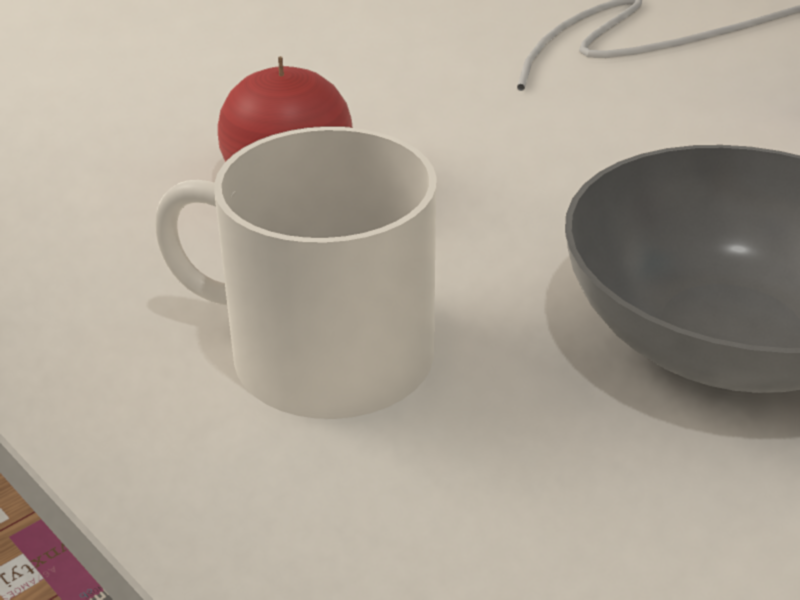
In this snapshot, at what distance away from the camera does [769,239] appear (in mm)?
588

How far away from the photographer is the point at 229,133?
62.0 cm

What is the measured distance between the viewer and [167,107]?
73.9 cm

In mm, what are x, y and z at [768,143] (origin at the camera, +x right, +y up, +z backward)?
(215, 91, -698)

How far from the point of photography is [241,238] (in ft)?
1.546

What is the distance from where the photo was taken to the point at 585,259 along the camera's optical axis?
55.1 centimetres

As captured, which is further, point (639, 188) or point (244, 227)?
point (639, 188)

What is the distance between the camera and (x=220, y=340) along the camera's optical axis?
55.4 centimetres

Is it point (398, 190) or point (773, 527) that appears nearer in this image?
point (773, 527)

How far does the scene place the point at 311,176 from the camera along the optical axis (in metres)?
0.540

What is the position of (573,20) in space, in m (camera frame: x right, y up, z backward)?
(0.120, 0.193, -0.829)

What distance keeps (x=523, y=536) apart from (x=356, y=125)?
33.4 centimetres

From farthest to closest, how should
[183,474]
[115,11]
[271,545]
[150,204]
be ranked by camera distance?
[115,11], [150,204], [183,474], [271,545]

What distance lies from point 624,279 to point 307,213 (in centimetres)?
15.3

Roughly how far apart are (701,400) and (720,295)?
74 millimetres

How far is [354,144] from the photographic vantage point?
53.0 centimetres

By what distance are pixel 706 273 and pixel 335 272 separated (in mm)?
212

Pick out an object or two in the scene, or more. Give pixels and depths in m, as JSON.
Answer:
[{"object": "mug", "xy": [320, 293], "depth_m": 0.471}]
